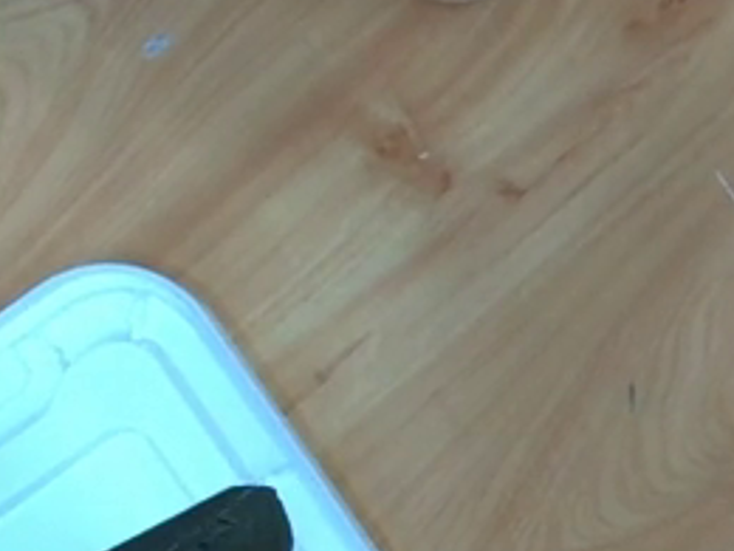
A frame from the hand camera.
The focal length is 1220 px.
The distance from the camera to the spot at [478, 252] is 36 cm.
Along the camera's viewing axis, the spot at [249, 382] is 36 cm out.
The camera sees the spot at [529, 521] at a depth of 34 cm.
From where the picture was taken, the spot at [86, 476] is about 37 cm away.
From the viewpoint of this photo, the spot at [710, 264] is 34 cm away.
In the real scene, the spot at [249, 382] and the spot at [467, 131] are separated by 9 cm, point to point.
